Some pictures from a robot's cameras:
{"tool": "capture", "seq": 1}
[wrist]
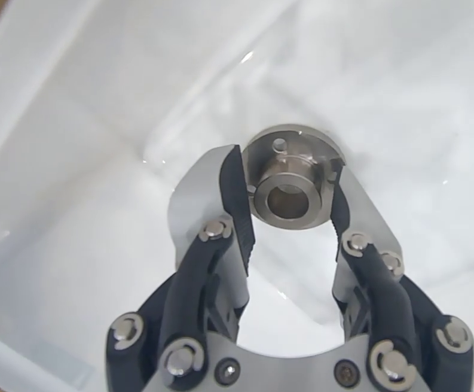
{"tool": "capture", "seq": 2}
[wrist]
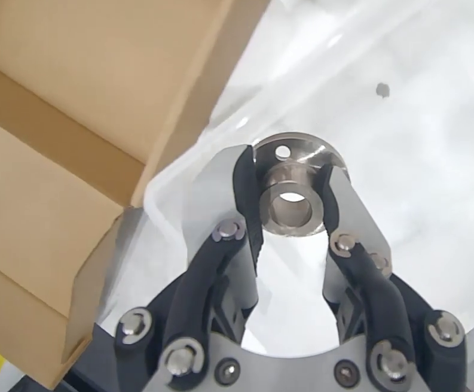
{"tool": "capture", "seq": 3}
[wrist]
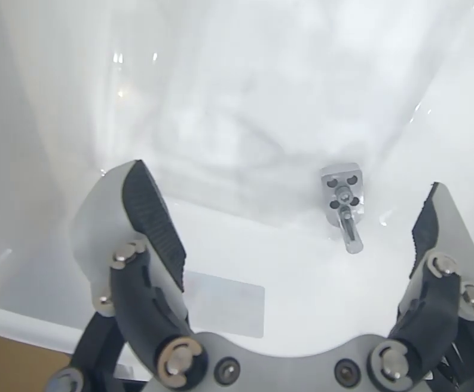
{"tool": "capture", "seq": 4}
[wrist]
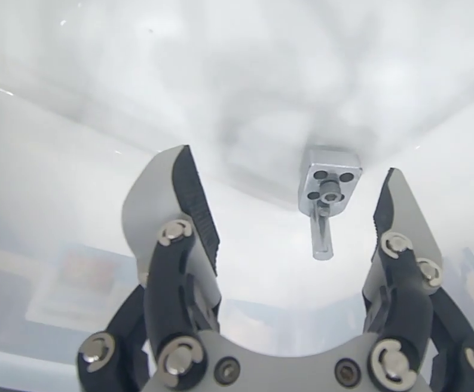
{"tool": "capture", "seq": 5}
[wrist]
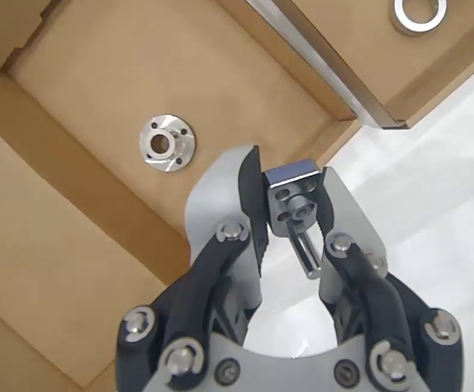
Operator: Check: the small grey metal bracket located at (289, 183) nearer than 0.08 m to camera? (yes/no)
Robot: no
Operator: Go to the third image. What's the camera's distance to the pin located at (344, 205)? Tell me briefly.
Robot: 0.175 m.
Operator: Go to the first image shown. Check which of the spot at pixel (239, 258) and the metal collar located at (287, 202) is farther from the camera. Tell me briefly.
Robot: That's the metal collar located at (287, 202).
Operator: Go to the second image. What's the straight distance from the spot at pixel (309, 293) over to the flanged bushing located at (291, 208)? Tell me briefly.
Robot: Roughly 0.185 m in a straight line.
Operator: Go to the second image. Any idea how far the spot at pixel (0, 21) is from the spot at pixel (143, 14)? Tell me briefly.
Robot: The distance is about 0.155 m.
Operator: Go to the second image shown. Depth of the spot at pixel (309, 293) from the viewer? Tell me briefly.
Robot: Its depth is about 0.298 m.
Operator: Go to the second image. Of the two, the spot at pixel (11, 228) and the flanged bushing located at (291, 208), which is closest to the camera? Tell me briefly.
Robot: The flanged bushing located at (291, 208) is in front.
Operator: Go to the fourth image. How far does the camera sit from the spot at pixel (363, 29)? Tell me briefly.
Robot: Approximately 0.091 m.
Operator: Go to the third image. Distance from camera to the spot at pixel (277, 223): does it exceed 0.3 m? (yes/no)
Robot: no
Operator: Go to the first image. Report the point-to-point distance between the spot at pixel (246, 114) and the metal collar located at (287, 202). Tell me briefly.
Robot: About 0.046 m, straight-line.
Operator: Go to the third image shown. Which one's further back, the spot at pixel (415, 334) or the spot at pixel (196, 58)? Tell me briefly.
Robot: the spot at pixel (196, 58)
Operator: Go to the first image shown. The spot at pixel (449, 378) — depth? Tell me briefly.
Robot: That's 0.060 m.
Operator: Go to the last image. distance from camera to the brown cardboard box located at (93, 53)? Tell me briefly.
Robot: About 0.308 m.
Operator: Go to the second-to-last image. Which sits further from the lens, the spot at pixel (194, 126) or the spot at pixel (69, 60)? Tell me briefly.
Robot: The farther one is the spot at pixel (194, 126).
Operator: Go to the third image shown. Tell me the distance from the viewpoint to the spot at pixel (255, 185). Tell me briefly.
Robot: It's 0.183 m away.
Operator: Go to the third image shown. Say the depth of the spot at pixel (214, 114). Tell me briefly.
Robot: 0.162 m.
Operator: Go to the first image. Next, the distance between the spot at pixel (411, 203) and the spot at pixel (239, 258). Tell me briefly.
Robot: My estimate is 0.099 m.
